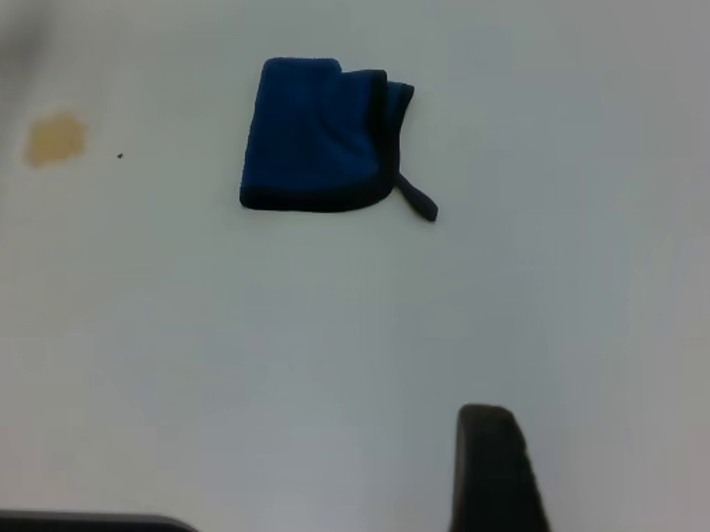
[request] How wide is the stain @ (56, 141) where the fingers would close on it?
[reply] around 46 millimeters
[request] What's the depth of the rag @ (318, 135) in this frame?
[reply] around 577 millimeters
